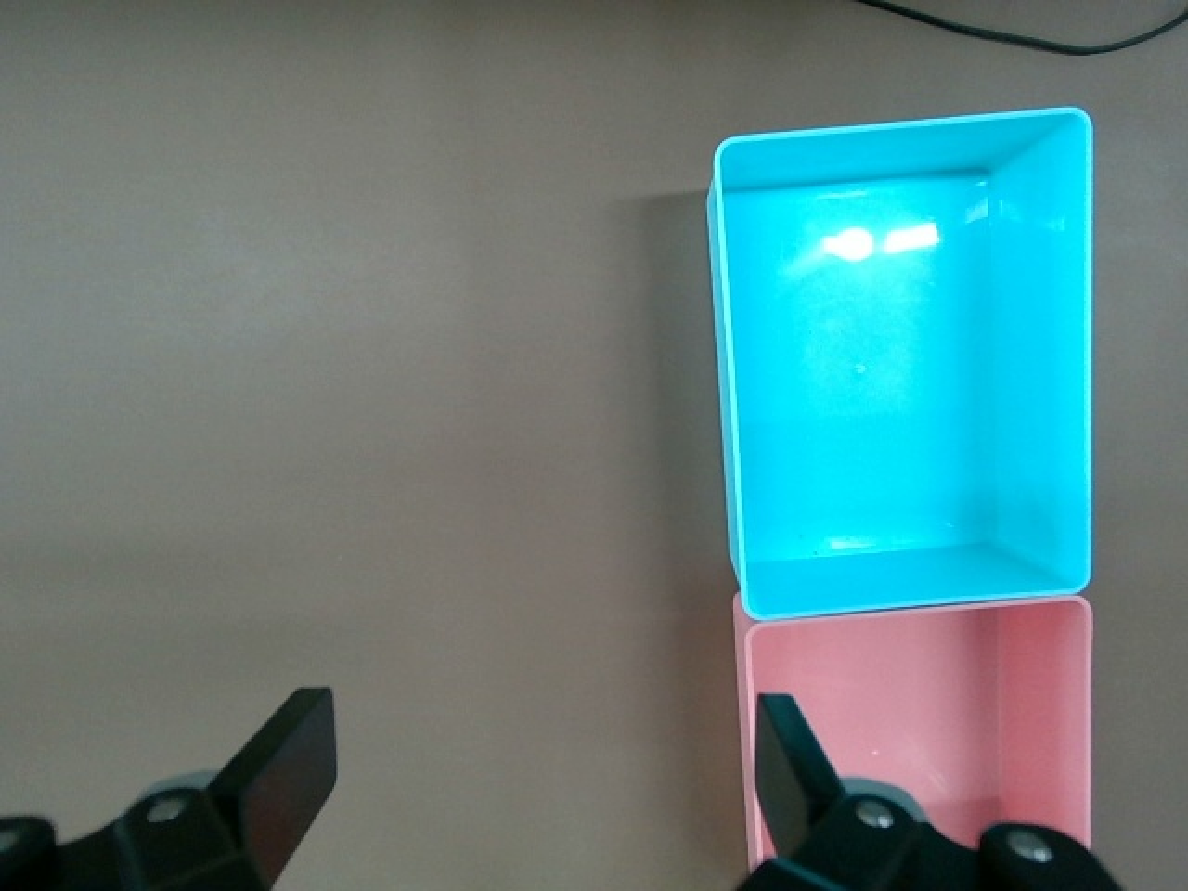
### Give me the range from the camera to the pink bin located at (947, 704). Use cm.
59.6

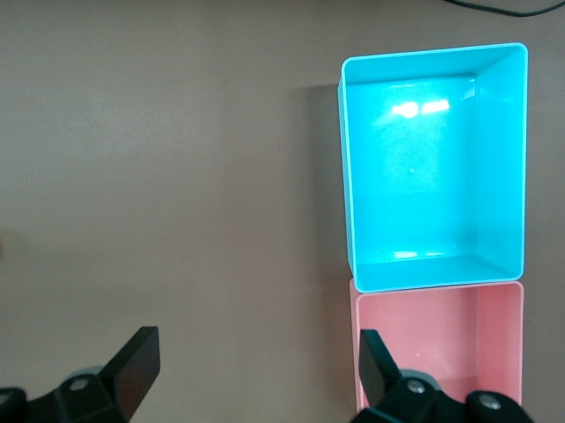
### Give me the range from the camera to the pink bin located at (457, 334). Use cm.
59.0

